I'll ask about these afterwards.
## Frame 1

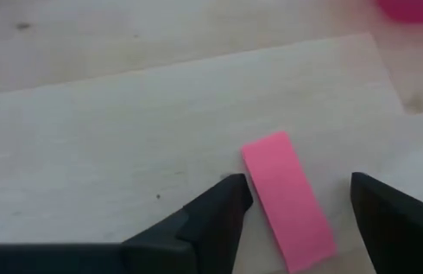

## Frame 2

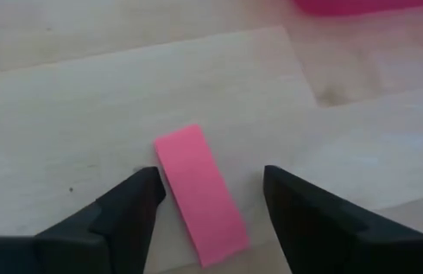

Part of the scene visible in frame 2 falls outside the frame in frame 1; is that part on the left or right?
Right.
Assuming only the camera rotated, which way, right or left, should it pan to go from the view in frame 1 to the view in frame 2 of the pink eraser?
Right.
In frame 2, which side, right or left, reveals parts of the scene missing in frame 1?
Right.
